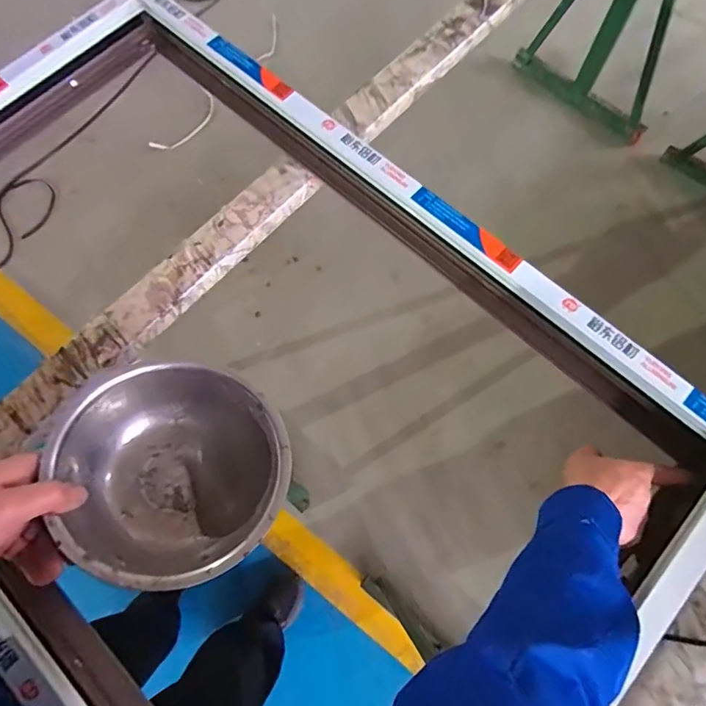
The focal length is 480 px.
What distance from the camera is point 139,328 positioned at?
2.034ft

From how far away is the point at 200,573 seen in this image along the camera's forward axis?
0.400 meters

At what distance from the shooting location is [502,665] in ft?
0.968

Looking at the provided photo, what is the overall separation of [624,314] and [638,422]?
109.6 centimetres

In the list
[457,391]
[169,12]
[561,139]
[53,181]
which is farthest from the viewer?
[561,139]

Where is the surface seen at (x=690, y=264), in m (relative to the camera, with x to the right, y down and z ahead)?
(1.113, -0.290, 1.544)

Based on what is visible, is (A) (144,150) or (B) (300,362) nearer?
(B) (300,362)

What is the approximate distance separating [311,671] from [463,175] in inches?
71.05

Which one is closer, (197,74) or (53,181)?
(197,74)

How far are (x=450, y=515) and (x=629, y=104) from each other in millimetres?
1458

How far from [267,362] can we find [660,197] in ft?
4.630

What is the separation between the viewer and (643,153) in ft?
5.363

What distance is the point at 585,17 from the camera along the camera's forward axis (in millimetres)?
1488

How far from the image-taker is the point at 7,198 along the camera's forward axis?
157.2 centimetres

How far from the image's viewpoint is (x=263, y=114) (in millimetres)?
685

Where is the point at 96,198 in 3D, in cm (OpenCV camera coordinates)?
(-87.2, -52.5, 166.5)

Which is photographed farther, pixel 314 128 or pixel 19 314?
pixel 19 314

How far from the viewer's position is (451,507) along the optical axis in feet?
4.078

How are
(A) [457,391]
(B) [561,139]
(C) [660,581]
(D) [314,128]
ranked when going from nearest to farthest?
1. (C) [660,581]
2. (D) [314,128]
3. (A) [457,391]
4. (B) [561,139]

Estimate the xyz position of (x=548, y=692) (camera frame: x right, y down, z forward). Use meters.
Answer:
(0.120, 0.209, 0.290)

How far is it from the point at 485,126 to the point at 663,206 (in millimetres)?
703

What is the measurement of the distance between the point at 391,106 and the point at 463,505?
3.129 feet

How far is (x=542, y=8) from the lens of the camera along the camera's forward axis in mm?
1726
